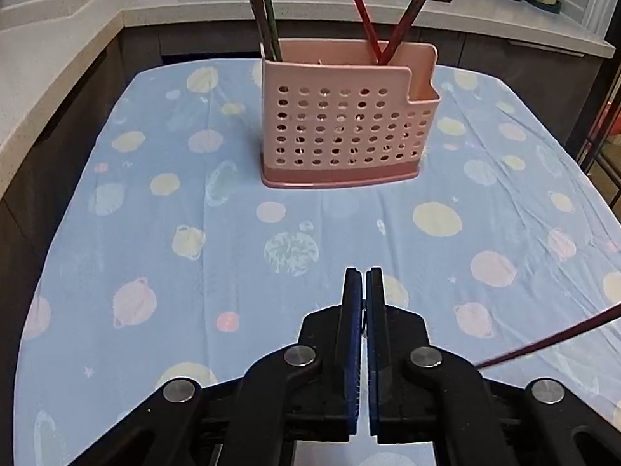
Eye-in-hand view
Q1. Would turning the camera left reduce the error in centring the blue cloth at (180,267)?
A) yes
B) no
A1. A)

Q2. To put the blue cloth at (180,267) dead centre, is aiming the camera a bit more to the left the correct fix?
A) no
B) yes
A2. B)

